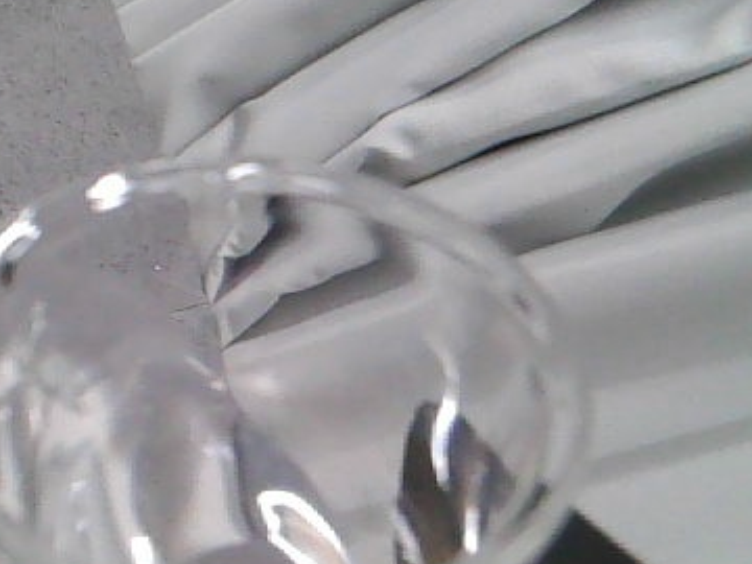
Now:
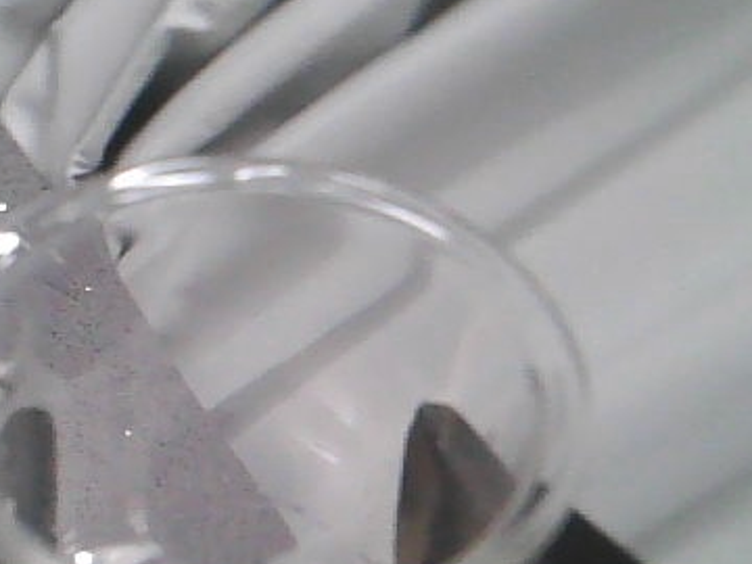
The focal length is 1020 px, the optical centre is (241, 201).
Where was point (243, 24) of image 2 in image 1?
[445, 164]
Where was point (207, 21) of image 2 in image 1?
[410, 152]
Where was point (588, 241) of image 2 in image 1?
[725, 475]
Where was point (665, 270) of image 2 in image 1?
out of view
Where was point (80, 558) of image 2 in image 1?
moved
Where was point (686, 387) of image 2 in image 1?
out of view
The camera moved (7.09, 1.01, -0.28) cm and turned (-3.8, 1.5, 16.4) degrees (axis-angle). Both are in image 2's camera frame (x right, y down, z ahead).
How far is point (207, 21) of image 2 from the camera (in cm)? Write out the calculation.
Same point in image 1: (410, 152)
Lens distortion: small
With the camera's turn undone = (410, 152) rotated by (3.8, -1.5, -16.4) degrees = (354, 43)
Shift in x = 354 − 207 = 147 px
Pixels from centre = 354 − 241 = 113 px
Depth = (focal length × move right − pixels from centre × move ahead) ÷ shift = (1020 × 7.09 − 113 × (-0.28)) ÷ 147 = (7231.8 − (-31.64)) ÷ 147 = 7263.44 ÷ 147 = 49.4 cm
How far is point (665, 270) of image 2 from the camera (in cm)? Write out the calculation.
Same point in image 1: out of view, so can't triangulate
Depth by eye ≈ 49.6 cm
